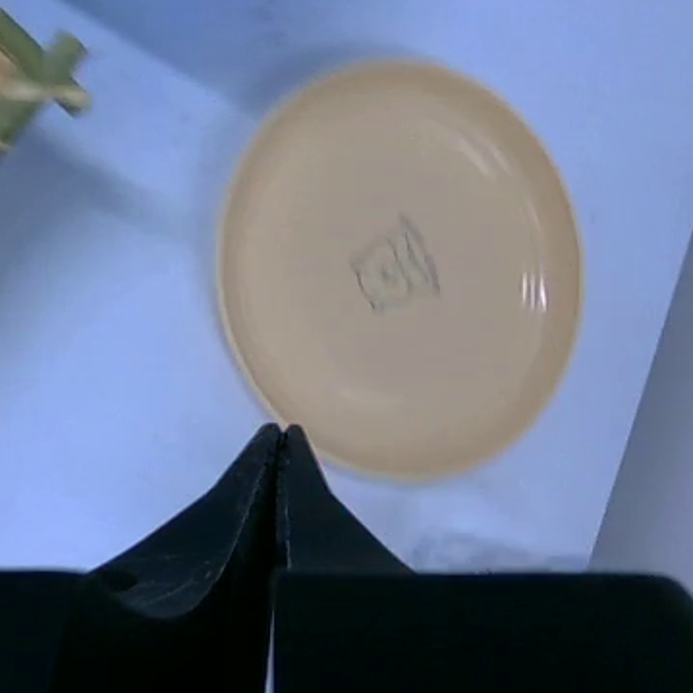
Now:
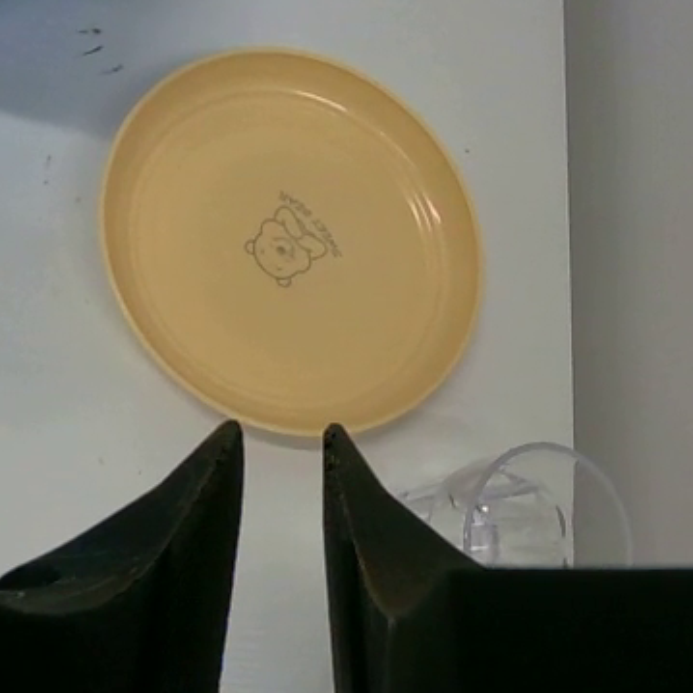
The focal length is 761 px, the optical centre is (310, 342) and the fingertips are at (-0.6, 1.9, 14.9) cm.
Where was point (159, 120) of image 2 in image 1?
[308, 115]
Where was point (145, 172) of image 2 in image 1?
[280, 163]
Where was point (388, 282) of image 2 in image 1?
[477, 330]
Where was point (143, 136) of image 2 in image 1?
[289, 128]
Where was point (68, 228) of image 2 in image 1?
[191, 201]
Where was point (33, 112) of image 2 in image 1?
[190, 71]
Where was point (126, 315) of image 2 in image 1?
[223, 310]
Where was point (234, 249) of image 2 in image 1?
[340, 263]
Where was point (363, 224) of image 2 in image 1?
[470, 266]
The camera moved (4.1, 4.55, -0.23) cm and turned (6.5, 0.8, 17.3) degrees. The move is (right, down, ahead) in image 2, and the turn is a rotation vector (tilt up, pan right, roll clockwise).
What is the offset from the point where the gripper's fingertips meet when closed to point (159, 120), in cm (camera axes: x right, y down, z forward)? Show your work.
Same point in image 1: (308, 115)
Lens distortion: small
With the camera's turn undone = (308, 115) rotated by (-6.5, -0.8, -17.3) degrees = (245, 217)
Parallax in y = 217 − 120 = 97 px
Pixels from centre = 217 − 342 = -125 px
Depth = (focal length × move down − pixels from centre × move ahead) ÷ parallax = (761 × 4.55 − (-125) × (-0.23)) ÷ 97 = (3462.55 − 28.75) ÷ 97 = 3433.8 ÷ 97 = 35.4 cm
Right of the camera = (x − centre x) × depth ÷ focal length = (159 − 310) × 35.4 ÷ 761 = -7.0 cm
Down from the camera = (y − centre y) × depth ÷ focal length = (120 − 342) × 35.4 ÷ 761 = -10.3 cm
From the fingertips = (right, down, depth) − fingertips = (-7.0, -10.3, 35.4) − (-0.6, 1.9, 14.9) = (-6.4, -12.2, 20.5) cm
If I closed now, would that point be between the fingertips? no
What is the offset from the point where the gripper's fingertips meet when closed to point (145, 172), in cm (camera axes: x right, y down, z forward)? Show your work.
Same point in image 1: (280, 163)
Lens distortion: small
With the camera's turn undone = (280, 163) rotated by (-6.5, -0.8, -17.3) degrees = (232, 269)
Parallax in y = 269 − 172 = 97 px
Pixels from centre = 269 − 342 = -73 px
Depth = (focal length × move down − pixels from centre × move ahead) ÷ parallax = (761 × 4.55 − (-73) × (-0.23)) ÷ 97 = (3462.55 − 16.79) ÷ 97 = 3445.76 ÷ 97 = 35.5 cm
Right of the camera = (x − centre x) × depth ÷ focal length = (145 − 310) × 35.5 ÷ 761 = -7.7 cm
Down from the camera = (y − centre y) × depth ÷ focal length = (172 − 342) × 35.5 ÷ 761 = -7.9 cm
From the fingertips = (right, down, depth) − fingertips = (-7.7, -7.9, 35.5) − (-0.6, 1.9, 14.9) = (-7.1, -9.8, 20.6) cm
If I closed now, would that point be between the fingertips? no
